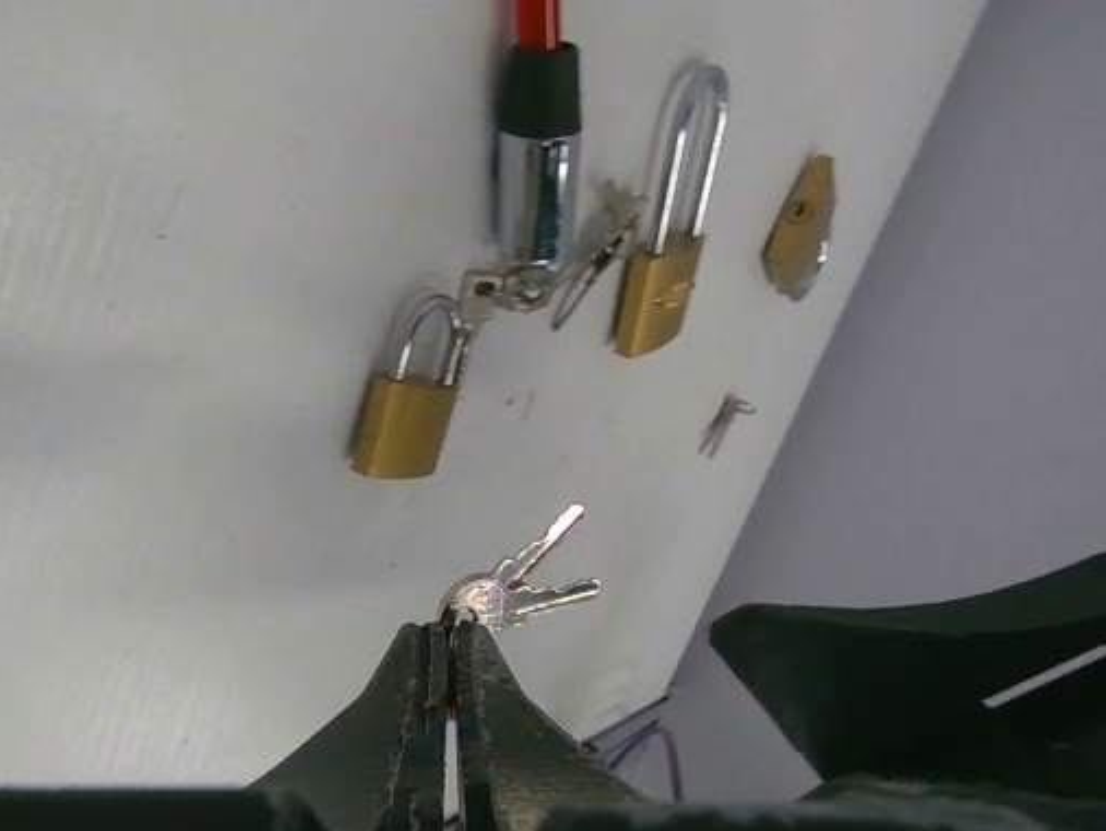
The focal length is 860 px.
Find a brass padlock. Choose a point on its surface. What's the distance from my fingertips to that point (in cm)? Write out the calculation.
Where the fingertips would meet: at (451, 637), depth ≈ 14.9 cm
Brass padlock: at (661, 272), depth ≈ 36.6 cm
Ahead = object depth - fingertip depth = 36.6 - 14.9 = 21.7 cm
Right of the fingertips ≈ 9.0 cm
Down from the fingertips ≈ -13.0 cm
Distance = √(ahead² + right² + down²) = √(21.7² + 9.0² + (-13.0)²) = 26.8 cm
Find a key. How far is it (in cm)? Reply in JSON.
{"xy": [497, 600], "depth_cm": 15.6}
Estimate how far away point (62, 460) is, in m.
0.19
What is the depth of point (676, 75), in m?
0.33
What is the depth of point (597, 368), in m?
0.39
